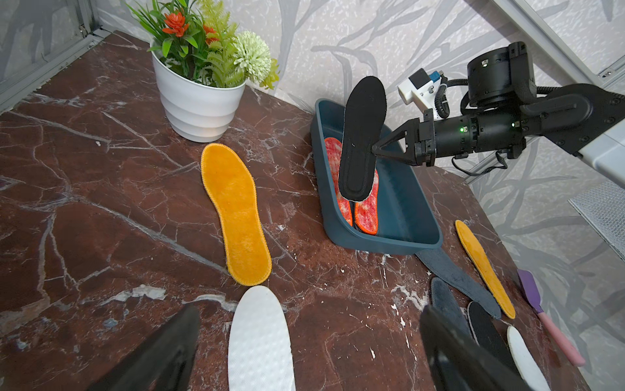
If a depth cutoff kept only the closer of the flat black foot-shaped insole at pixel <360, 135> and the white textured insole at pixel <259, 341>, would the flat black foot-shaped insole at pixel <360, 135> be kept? No
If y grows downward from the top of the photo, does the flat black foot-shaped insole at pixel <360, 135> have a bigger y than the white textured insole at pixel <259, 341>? No
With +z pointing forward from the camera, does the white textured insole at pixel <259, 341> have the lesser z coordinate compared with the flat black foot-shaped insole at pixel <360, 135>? Yes
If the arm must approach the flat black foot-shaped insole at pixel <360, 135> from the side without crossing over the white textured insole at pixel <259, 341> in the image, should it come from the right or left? Right
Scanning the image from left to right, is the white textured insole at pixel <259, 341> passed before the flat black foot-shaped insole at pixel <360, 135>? Yes
